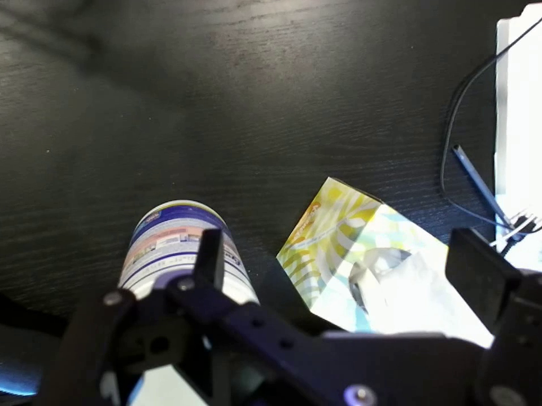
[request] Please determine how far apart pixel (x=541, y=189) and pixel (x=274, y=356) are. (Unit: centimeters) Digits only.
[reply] 58.3
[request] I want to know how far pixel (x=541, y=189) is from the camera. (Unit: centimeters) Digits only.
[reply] 54.5
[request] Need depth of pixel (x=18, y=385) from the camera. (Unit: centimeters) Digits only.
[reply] 40.3
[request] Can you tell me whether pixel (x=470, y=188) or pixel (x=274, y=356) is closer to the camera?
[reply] pixel (x=274, y=356)
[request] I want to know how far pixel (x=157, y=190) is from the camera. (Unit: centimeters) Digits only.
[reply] 43.7
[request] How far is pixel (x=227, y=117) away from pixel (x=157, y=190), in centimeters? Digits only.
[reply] 10.7
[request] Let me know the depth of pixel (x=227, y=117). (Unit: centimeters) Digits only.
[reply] 43.6
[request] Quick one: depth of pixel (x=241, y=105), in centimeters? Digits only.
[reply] 43.6
